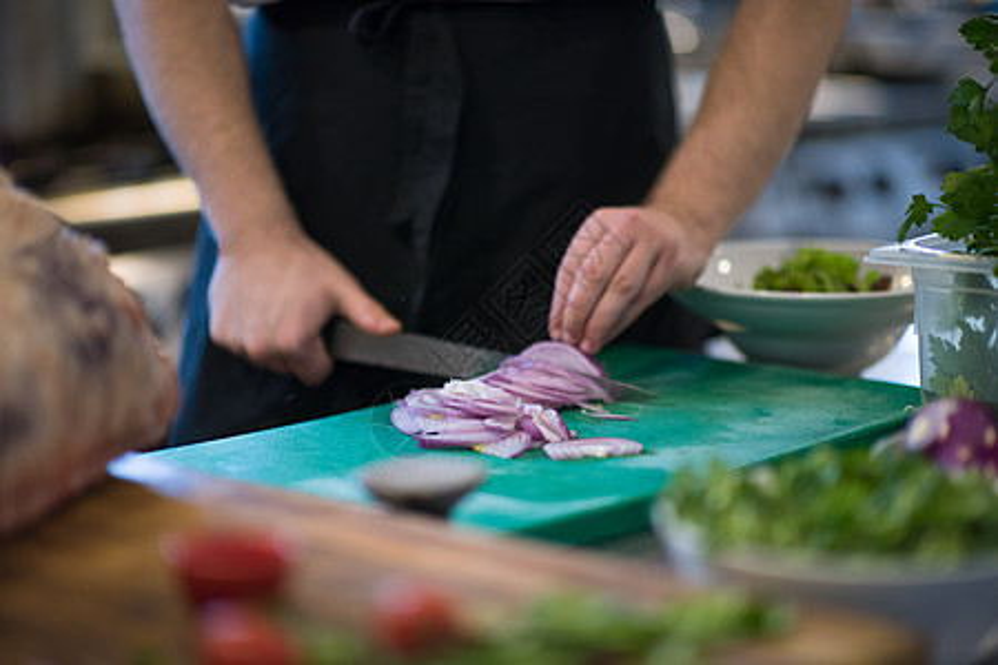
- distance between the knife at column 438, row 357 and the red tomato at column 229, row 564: 0.5 m.
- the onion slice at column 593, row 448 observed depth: 1.3 m.
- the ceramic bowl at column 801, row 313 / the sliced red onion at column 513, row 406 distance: 0.3 m.
